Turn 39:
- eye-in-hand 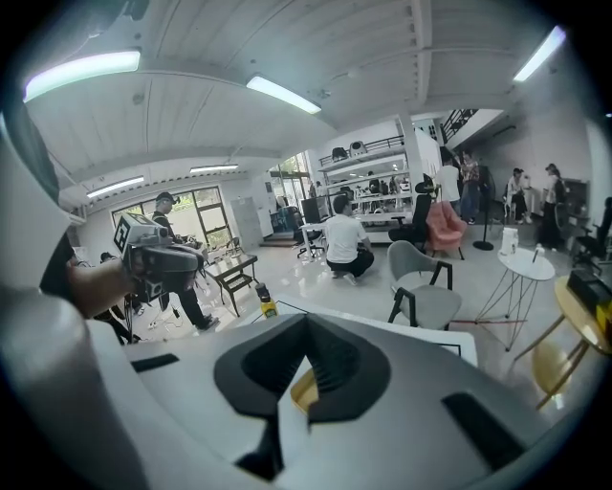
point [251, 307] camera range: 6 feet.
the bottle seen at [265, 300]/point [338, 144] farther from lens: Point [338, 144].
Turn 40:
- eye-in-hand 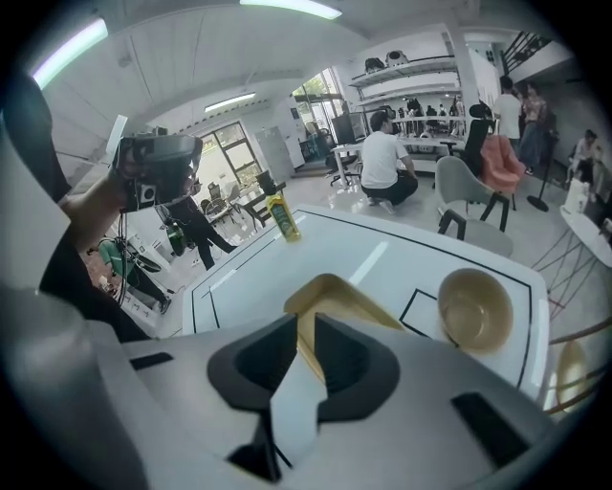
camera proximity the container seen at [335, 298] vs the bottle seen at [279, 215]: The container.
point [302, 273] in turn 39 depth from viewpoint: 9 feet.
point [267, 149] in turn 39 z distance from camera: 12 feet.
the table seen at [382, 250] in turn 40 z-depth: 1 foot.
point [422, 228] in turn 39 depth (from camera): 6 feet.
